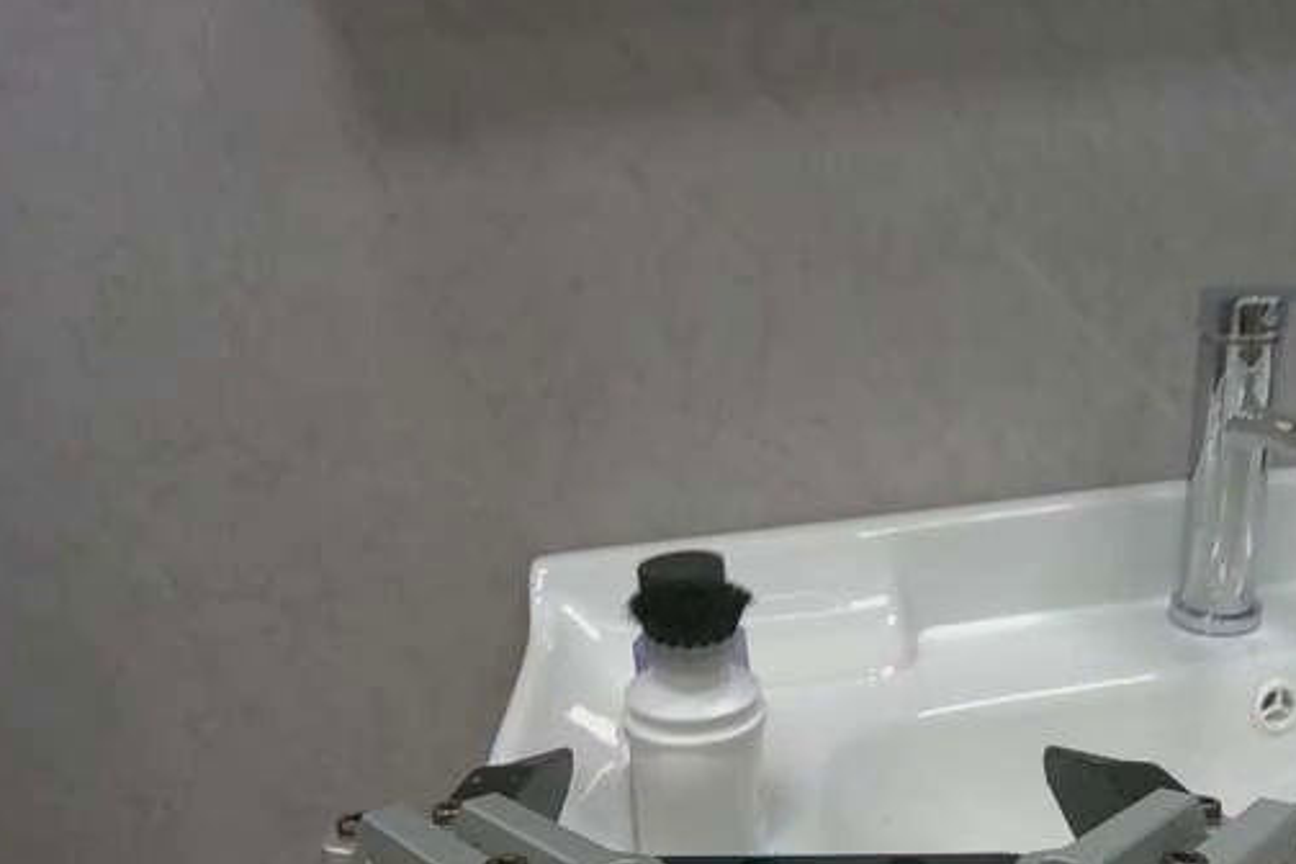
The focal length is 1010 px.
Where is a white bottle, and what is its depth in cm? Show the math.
Location: (693, 716)
Endpoints: (626, 703), (762, 703)
Size in the image = 762 − 626 = 136 px
Actual size ≈ 3.6 cm
Distance = focal length × actual size ÷ size in the image = 1010 × 3.6 ÷ 136 = 26.7 cm
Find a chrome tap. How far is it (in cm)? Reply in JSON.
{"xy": [1243, 317], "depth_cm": 51.1}
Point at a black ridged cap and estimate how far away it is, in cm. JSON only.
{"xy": [687, 605], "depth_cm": 26.3}
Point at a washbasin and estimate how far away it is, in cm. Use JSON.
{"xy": [927, 649], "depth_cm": 58.4}
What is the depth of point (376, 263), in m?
0.548
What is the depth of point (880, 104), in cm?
55.2
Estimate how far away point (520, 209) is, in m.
0.548
